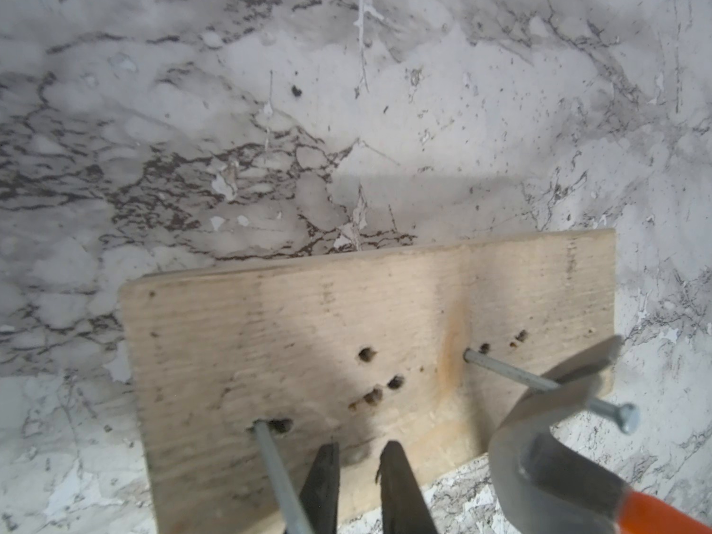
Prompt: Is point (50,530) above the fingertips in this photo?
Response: no

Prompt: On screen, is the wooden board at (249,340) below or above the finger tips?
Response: above

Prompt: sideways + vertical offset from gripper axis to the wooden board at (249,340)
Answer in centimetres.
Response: 2.7 centimetres to the left and 3.6 centimetres up

